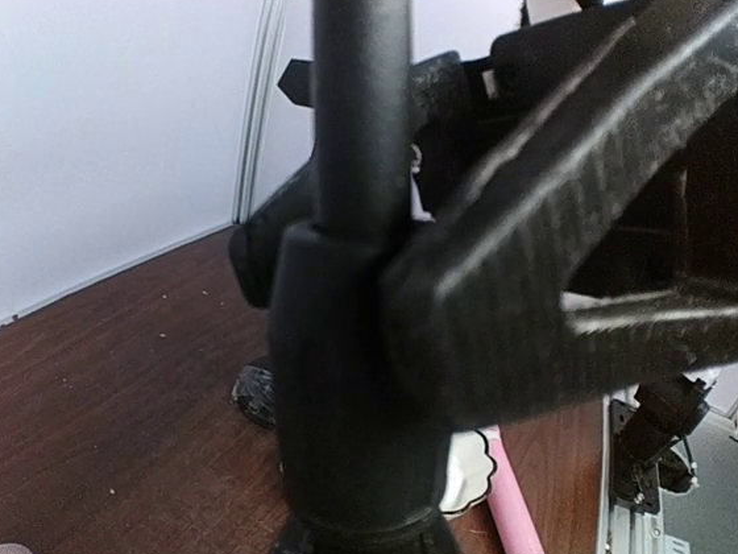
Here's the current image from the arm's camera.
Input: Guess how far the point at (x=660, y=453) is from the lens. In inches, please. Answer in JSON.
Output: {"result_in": 17.0}
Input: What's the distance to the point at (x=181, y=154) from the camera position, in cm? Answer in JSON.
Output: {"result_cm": 66.3}
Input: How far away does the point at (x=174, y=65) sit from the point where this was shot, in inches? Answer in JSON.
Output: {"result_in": 22.6}
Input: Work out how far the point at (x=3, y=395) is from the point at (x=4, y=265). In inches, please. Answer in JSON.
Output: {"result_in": 7.2}
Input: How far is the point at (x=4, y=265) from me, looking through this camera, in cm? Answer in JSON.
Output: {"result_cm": 42.9}
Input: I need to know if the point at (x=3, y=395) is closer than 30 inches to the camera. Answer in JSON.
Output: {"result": true}
